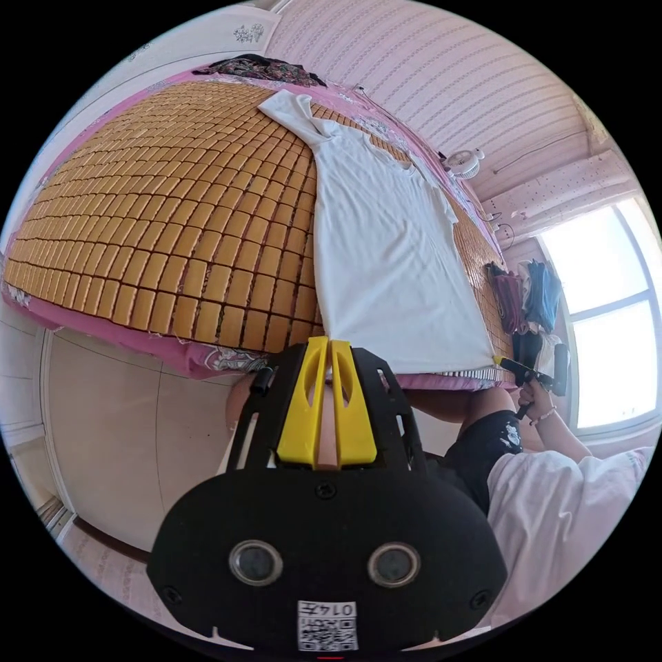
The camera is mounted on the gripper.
Check: pixel (376, 398) nearer than 5 centimeters to camera? Reply YES or NO. NO
How far is pixel (187, 477) from where the picture was taken? approx. 42.1 centimeters
Compare the depth of pixel (483, 235) and pixel (298, 262); which is closer to the camera? pixel (298, 262)
